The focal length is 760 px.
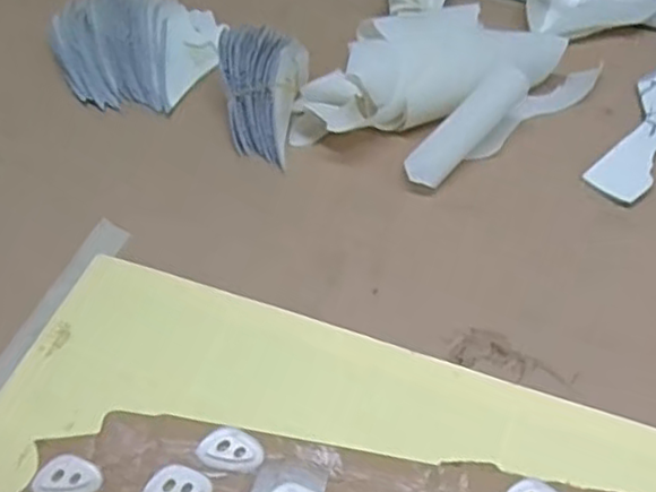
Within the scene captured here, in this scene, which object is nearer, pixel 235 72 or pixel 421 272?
pixel 421 272

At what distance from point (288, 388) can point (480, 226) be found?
0.16 meters

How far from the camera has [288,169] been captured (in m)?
0.49

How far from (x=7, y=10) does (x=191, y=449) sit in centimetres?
41.1

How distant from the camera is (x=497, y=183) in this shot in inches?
19.12

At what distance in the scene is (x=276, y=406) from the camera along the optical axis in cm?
39.7

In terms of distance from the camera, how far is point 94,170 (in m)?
0.50

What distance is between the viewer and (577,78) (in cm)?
54.0

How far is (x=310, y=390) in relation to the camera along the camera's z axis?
15.74 inches

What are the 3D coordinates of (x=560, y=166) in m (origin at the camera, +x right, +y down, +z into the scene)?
(0.149, -0.051, 0.493)

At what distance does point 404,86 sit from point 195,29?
165 mm

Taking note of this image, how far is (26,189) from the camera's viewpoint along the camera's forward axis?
48.6 centimetres

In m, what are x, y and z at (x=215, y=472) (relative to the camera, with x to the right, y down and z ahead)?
(-0.045, 0.090, 0.303)

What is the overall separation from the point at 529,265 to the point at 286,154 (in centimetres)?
16.9

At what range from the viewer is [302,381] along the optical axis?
401 mm

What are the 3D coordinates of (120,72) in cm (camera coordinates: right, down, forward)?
(-14.2, -11.8, 52.7)

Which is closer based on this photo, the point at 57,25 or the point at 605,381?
the point at 605,381

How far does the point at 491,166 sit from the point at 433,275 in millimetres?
92

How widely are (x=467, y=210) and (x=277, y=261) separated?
0.12 m

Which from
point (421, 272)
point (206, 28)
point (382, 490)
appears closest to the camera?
point (382, 490)

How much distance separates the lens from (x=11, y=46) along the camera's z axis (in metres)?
0.55

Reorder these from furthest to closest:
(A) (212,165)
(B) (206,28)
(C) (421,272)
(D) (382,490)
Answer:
(B) (206,28), (A) (212,165), (C) (421,272), (D) (382,490)
